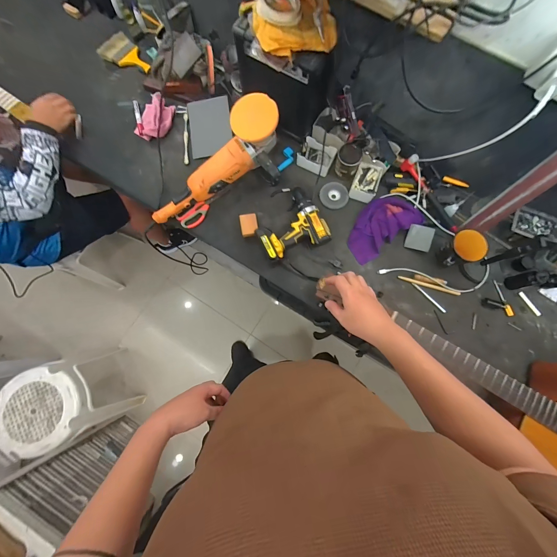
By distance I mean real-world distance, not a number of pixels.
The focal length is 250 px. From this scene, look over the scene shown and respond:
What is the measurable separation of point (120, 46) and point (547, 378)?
1699 mm

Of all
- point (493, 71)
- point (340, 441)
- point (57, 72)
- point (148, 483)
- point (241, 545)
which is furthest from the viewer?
point (57, 72)

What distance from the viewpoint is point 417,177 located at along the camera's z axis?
0.765 m

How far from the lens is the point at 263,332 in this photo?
1474 mm

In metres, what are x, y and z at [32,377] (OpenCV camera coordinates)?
(-0.981, 0.397, 1.009)

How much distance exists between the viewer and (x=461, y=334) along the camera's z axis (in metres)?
0.736

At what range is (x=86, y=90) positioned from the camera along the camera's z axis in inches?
34.85

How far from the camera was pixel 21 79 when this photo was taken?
2.842 ft

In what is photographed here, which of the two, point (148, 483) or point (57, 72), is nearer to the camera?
point (148, 483)

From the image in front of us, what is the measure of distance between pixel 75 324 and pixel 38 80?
1.076 metres

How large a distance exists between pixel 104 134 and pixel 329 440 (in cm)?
107.1

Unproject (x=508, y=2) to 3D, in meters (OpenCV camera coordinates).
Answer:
(0.402, -0.483, 0.442)

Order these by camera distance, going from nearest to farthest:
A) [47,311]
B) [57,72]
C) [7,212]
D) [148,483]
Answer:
[148,483], [7,212], [57,72], [47,311]

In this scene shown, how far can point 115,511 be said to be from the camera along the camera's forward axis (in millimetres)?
338

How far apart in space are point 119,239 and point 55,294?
0.420 m

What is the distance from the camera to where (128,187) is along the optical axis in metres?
0.813

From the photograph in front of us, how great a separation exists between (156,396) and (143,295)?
57.0cm

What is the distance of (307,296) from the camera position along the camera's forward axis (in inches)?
29.59

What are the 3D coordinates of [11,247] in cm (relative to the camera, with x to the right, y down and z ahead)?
(-92.5, -10.6, 87.8)

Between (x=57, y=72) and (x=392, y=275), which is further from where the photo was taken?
(x=57, y=72)

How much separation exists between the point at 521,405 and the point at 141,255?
167.5cm

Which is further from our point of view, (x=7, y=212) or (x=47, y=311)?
(x=47, y=311)

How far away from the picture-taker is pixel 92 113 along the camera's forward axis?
858mm
